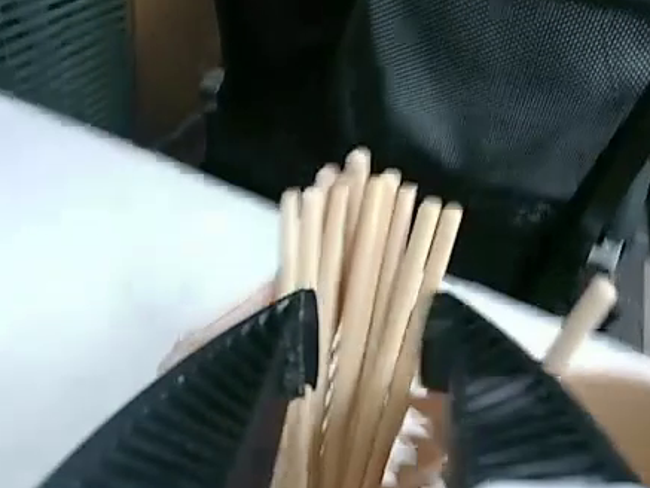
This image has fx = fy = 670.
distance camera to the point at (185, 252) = 40.1 centimeters
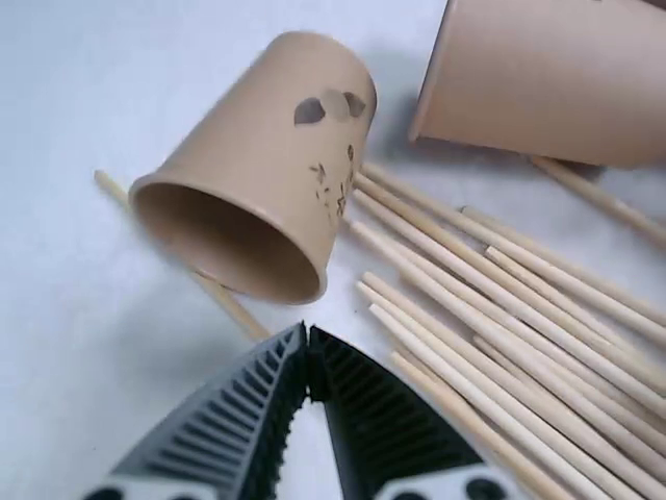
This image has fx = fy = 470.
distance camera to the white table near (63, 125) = 22.0 centimeters
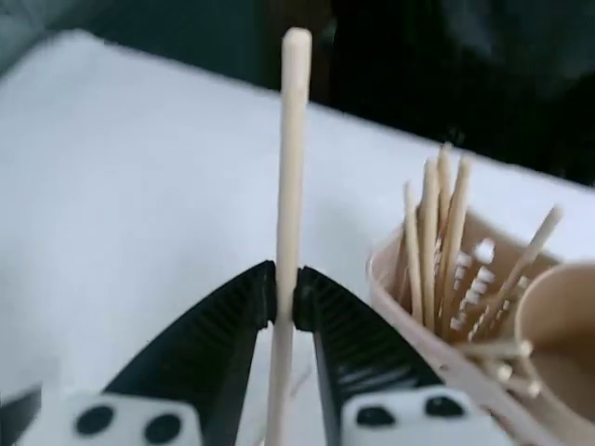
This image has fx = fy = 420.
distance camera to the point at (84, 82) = 59.7 centimeters
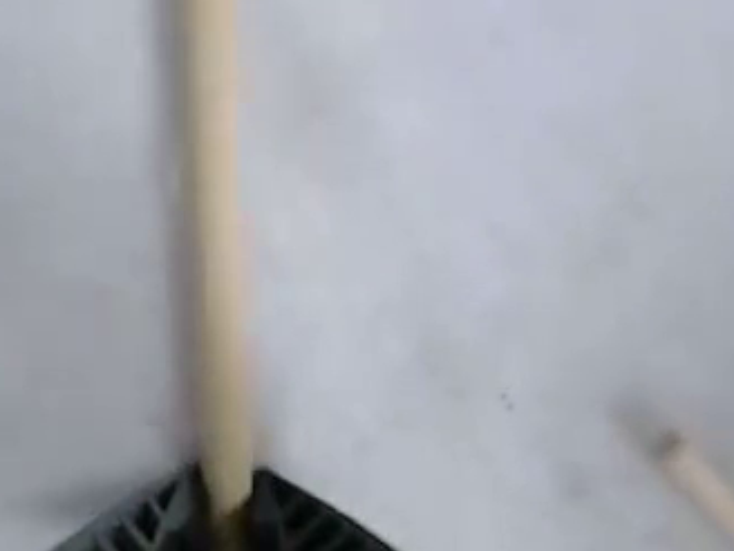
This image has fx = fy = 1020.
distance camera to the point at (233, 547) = 12.8 centimeters
